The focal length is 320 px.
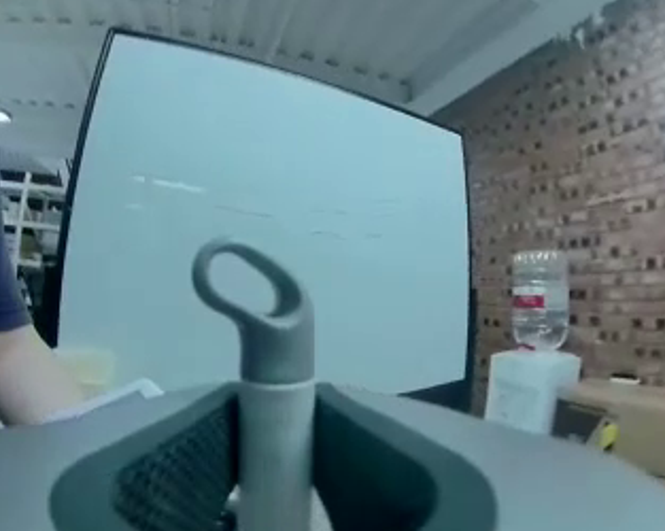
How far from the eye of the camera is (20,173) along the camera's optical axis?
10.349 feet

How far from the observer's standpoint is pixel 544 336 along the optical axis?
4.363 feet

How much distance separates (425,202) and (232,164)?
628mm

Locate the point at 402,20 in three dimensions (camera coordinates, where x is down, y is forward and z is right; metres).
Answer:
(-1.686, 1.867, 0.558)

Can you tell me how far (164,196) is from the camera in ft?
2.02

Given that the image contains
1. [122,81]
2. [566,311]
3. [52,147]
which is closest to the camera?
[122,81]

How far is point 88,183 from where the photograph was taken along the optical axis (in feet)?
1.74

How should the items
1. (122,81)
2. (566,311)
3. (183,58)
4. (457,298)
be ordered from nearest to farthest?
(122,81) < (183,58) < (457,298) < (566,311)

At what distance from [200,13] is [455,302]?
2.36 m

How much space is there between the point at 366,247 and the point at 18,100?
437.2 centimetres

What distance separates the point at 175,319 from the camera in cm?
63.3

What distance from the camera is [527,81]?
1.61 m

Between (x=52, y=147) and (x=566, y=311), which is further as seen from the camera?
(x=52, y=147)

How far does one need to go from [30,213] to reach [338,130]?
4016mm

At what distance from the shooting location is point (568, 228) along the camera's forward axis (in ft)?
4.89

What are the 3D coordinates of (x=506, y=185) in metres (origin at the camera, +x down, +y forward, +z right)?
(-0.451, 1.836, 1.068)

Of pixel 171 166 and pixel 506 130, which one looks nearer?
pixel 171 166

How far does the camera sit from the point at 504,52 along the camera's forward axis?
1.72 metres

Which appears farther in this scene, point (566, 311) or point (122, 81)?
point (566, 311)

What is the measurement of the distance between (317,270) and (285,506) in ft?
2.34

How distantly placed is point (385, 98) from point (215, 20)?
1.61 m

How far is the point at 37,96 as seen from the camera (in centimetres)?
232.3

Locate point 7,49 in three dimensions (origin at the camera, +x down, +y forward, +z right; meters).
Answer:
(-1.751, 1.456, -2.699)
